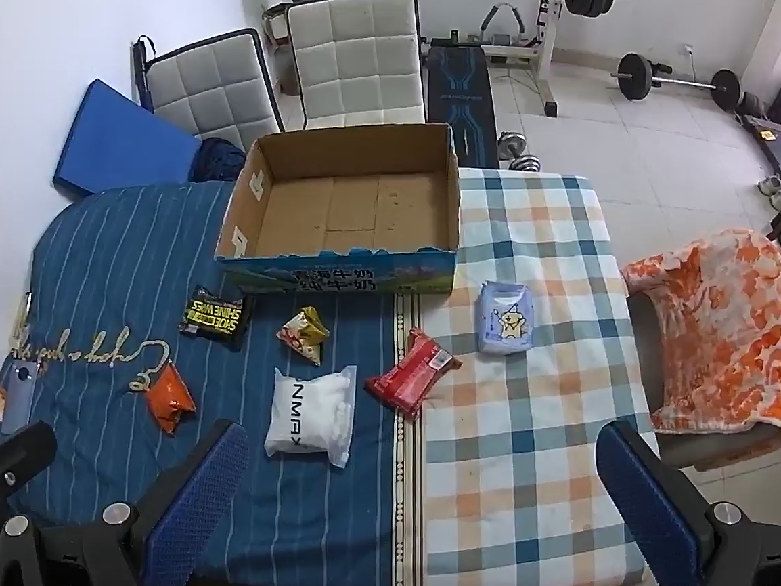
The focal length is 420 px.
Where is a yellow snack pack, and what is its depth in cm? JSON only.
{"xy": [304, 334], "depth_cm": 53.7}
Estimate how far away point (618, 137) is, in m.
1.812
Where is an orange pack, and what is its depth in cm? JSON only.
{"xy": [170, 400], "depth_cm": 49.2}
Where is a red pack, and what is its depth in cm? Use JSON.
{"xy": [411, 378], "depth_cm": 51.9}
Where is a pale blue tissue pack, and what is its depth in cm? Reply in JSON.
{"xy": [506, 317], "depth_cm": 55.3}
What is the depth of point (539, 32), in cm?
183.8
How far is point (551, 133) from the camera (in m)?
1.804
